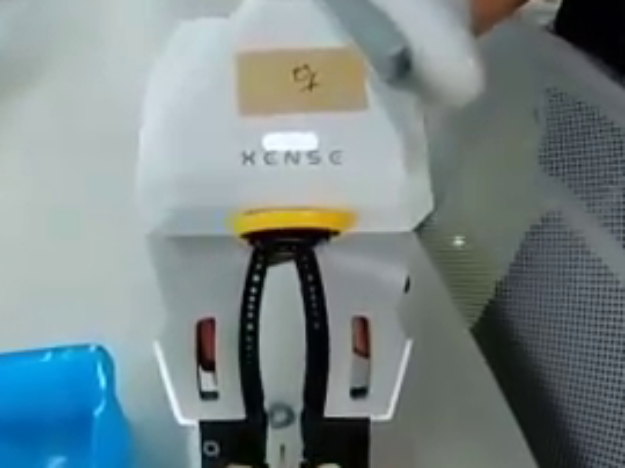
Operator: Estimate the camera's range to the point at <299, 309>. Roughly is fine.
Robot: 29 cm
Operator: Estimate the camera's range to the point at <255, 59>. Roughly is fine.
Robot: 9 cm
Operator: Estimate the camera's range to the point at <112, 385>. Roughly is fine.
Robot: 20 cm
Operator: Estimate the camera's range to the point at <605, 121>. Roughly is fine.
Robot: 25 cm
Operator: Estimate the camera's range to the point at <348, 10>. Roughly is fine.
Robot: 10 cm
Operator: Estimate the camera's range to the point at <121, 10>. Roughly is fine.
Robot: 85 cm
